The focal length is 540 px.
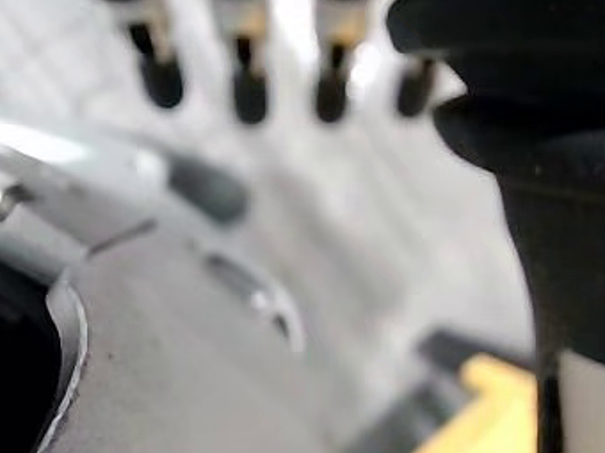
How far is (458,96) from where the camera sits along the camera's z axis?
0.077 metres

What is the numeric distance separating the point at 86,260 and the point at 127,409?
0.177ft

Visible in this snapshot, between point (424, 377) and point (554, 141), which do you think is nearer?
point (554, 141)

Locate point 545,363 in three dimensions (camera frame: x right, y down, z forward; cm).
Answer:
(3.6, 2.1, 8.4)

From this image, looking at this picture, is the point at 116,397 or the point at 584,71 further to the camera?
the point at 116,397

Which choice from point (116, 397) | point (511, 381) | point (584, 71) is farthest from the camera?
point (511, 381)

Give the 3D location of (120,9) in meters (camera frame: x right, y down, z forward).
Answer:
(-0.046, -0.054, 0.133)

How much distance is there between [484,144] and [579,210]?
14mm

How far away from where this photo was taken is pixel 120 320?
0.143 meters

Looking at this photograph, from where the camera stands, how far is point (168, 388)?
0.443 feet

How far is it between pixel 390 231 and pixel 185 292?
516 millimetres

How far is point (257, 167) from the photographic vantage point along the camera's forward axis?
607 mm

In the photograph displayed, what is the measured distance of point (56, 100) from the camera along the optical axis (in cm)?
53.6

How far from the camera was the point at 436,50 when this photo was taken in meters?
0.072

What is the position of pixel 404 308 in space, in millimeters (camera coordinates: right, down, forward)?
(124, 100, 664)

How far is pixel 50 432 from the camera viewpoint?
0.104 m

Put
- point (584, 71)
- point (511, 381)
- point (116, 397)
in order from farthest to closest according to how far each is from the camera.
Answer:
1. point (511, 381)
2. point (116, 397)
3. point (584, 71)

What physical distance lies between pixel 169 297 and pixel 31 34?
0.486m

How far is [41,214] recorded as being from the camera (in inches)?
6.73

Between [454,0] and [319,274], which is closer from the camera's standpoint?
[454,0]

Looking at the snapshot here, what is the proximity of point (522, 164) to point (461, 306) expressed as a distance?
0.653m

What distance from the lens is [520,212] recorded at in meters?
0.078

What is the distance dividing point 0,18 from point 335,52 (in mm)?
503
